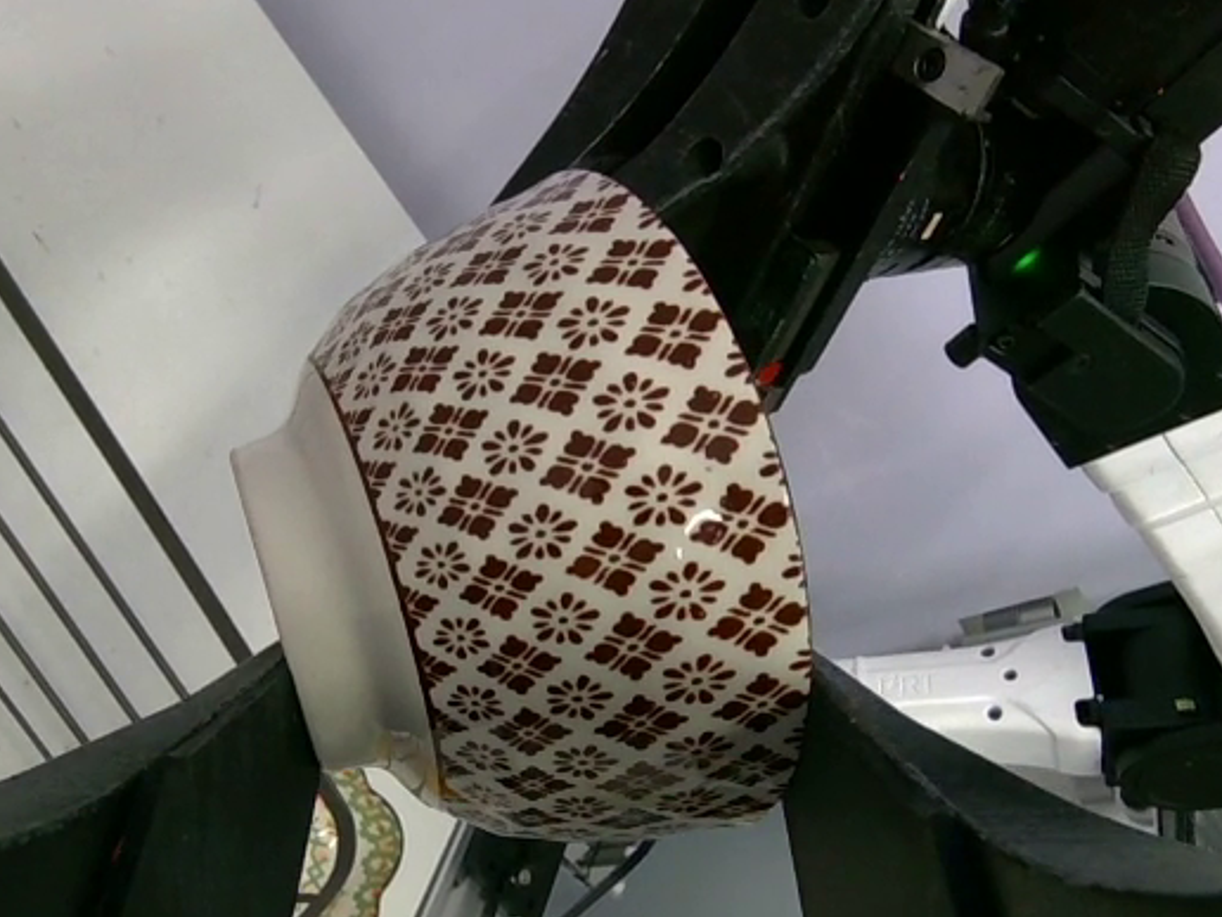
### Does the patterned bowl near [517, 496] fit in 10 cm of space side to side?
Yes.

